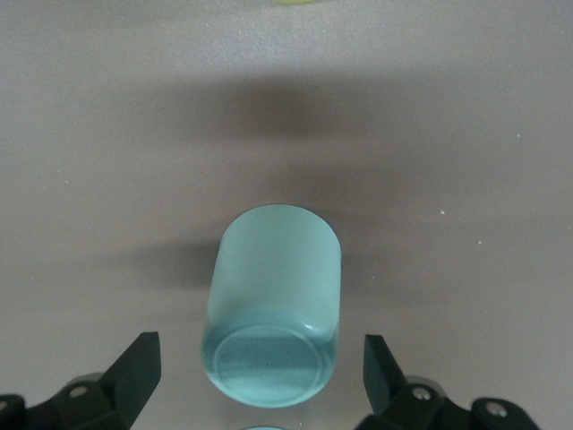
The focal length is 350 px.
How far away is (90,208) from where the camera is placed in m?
0.202

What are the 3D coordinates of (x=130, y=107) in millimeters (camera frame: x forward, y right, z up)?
(179, -82, 56)

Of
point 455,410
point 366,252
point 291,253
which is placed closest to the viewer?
point 455,410

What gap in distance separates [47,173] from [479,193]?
0.244m

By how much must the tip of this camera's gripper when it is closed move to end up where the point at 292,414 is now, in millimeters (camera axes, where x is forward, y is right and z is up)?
(106, 14, -95)

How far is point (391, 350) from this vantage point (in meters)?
0.241

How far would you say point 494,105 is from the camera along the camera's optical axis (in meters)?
0.174

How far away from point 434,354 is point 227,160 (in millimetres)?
193

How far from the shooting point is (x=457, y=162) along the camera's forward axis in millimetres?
186

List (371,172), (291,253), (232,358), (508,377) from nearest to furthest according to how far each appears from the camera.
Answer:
(232,358)
(291,253)
(371,172)
(508,377)

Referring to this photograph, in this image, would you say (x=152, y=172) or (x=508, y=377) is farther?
(x=508, y=377)

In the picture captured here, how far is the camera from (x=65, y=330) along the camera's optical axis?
0.790 ft

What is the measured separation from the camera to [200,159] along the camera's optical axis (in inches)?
7.46

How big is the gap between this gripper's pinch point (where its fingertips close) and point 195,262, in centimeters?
7.7

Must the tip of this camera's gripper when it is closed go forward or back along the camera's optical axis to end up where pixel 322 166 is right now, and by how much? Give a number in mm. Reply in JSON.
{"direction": "forward", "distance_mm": 26}

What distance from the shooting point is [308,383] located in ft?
0.460

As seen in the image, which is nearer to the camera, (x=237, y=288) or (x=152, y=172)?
(x=237, y=288)

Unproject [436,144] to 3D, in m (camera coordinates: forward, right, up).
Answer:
(0.183, 0.078, 0.038)

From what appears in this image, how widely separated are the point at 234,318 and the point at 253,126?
0.326 feet

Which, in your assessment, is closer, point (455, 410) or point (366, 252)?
point (455, 410)

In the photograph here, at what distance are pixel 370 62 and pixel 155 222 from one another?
0.147 meters

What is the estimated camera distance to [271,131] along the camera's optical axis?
18.2 centimetres

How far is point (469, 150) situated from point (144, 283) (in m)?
0.209

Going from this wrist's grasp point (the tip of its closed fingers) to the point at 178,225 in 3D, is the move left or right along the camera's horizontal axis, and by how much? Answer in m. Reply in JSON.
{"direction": "left", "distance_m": 0.055}

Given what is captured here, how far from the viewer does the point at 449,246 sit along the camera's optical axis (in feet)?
0.680

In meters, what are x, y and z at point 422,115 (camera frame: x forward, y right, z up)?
(0.177, 0.068, 0.052)

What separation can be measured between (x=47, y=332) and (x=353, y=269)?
0.716 ft
